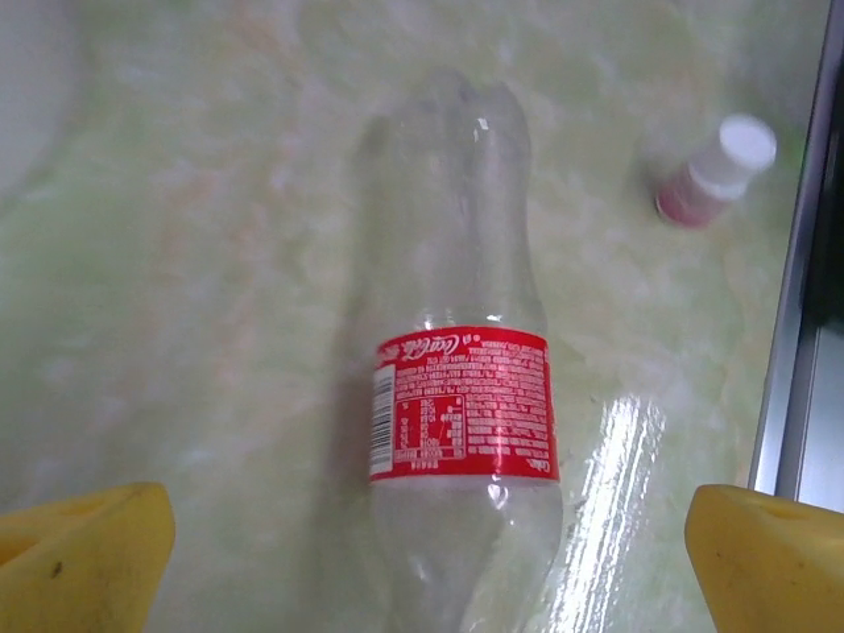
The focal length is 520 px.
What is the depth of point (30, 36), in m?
0.268
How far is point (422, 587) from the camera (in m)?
0.188
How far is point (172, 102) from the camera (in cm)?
26.1
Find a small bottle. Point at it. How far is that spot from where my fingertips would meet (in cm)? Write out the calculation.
Where the fingertips would meet: pixel (428, 478), depth: about 9.5 cm
Small bottle: pixel (714, 178), depth: about 22.6 cm
Ahead = object depth - fingertip depth = 22.6 - 9.5 = 13.1 cm
Right of the fingertips: about 12.8 cm
Down from the fingertips: about -9.0 cm
Distance = sqrt(ahead^2 + right^2 + down^2) = sqrt(13.1^2 + 12.8^2 + (-9.0)^2) = 20.4 cm
